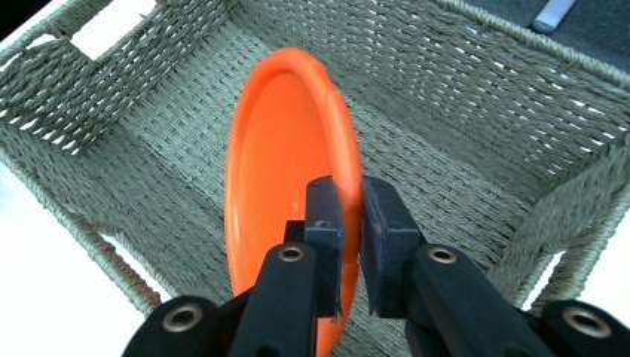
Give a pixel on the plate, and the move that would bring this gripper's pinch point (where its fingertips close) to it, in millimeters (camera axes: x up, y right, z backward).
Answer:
(283,149), offset (27, -28, -84)

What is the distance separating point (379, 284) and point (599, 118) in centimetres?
21.8

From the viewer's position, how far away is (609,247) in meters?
0.25

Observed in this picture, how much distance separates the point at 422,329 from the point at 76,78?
13.23 inches

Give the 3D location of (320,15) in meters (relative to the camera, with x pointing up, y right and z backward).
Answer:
(0.153, 0.006, -0.300)

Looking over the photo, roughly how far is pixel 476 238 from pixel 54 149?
0.38m

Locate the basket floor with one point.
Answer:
[446,162]

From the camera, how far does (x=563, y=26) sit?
1.20 m

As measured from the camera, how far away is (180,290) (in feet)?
0.69

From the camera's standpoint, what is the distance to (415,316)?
0.07 metres

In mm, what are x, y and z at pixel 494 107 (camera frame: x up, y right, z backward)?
(56, 141, -251)

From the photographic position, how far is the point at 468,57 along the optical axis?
0.756ft

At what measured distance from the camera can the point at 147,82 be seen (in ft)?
1.12

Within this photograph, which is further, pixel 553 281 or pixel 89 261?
pixel 89 261

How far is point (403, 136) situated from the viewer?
30.2 centimetres

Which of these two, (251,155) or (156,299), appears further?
(251,155)

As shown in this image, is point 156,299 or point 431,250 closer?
point 431,250

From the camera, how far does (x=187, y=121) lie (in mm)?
333

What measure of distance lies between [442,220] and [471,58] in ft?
0.42
